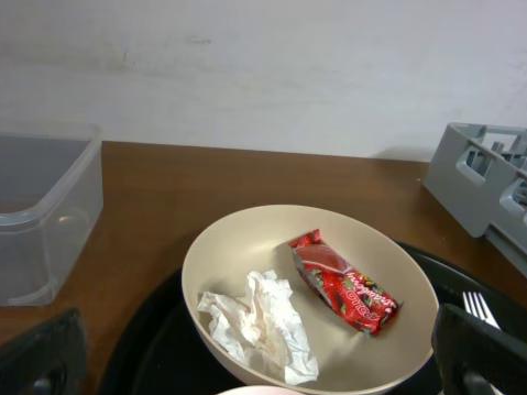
### how much do we translate the arm in the plane perpendicular to the gripper's axis to target the shallow black tray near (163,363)
In cm, please. Round it.
7 to the left and 15 down

### In this image, how far are the gripper's fingertips from the crinkled red foil wrapper, in cm? Round it. Leave out the unit.
22

### By how much should the gripper move forward to bring its tips level with the shallow black tray, in cm? Round it. Leave out the unit.
11

